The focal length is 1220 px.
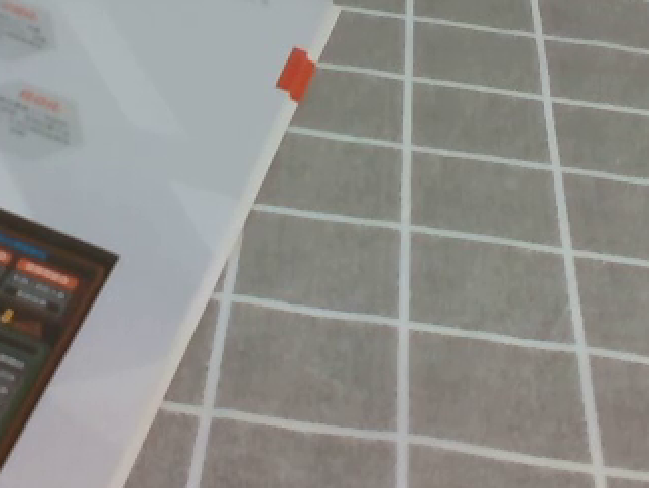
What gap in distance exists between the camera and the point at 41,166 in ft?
1.13

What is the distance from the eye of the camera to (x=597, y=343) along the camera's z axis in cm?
33.7

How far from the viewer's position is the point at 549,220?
1.216ft

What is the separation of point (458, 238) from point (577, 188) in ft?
0.17

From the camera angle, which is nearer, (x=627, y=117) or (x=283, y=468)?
(x=283, y=468)

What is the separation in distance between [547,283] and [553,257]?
0.040 feet

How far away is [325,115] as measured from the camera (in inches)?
15.33

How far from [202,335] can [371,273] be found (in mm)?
54

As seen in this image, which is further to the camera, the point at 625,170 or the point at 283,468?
the point at 625,170

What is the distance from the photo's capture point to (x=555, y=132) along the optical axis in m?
0.41

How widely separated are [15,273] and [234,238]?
0.06 meters

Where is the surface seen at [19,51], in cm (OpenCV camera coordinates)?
(-9.6, -6.1, 38.0)

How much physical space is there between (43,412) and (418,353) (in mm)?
97

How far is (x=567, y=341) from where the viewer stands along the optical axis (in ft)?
1.10

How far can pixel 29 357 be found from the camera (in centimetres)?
29.3

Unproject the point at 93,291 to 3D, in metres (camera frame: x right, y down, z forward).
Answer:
(-0.059, 0.012, 0.313)

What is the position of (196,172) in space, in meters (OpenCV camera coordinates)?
(-0.038, -0.021, 0.356)

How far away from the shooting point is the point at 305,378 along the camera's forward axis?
0.31 meters

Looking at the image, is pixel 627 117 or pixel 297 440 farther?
pixel 627 117

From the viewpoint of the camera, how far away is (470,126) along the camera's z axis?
1.310 feet

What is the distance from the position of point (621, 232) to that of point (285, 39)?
0.13 m
